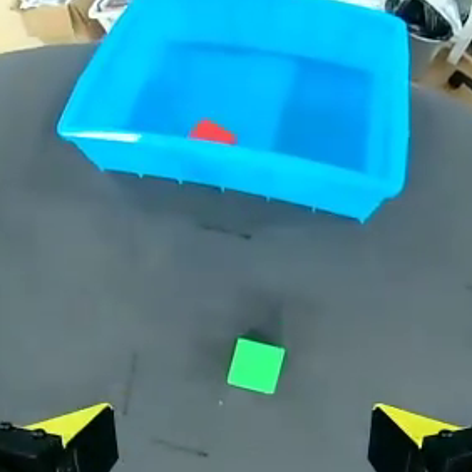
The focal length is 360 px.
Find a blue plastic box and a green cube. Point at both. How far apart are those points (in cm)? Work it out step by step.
Blue plastic box: at (298, 72), depth ≈ 26.8 cm
Green cube: at (256, 360), depth ≈ 21.1 cm
Gap in the image plane ≈ 23.5 cm
Depth gap = 26.8 - 21.1 = 5.7 cm
Straight-line distance = √(gap in the image plane² + depth gap²) = √(23.5² + 5.7²) = 24.2 cm
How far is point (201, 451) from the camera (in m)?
0.23
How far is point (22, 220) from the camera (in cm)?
25.5
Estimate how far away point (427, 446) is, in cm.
7.2
